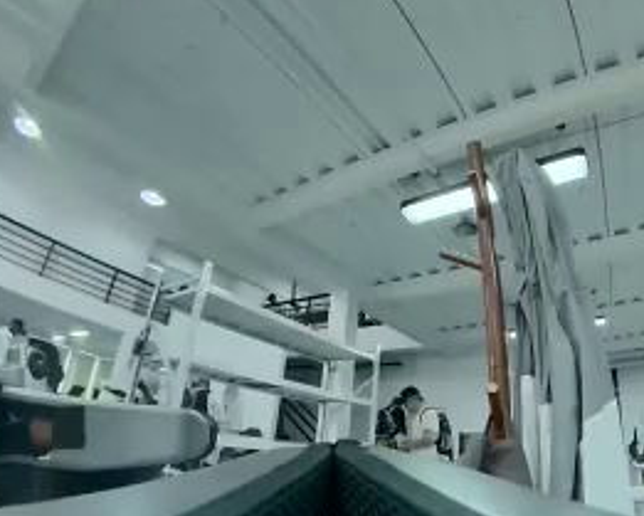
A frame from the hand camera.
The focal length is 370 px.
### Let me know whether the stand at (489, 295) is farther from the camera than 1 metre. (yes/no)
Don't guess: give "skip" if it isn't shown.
no

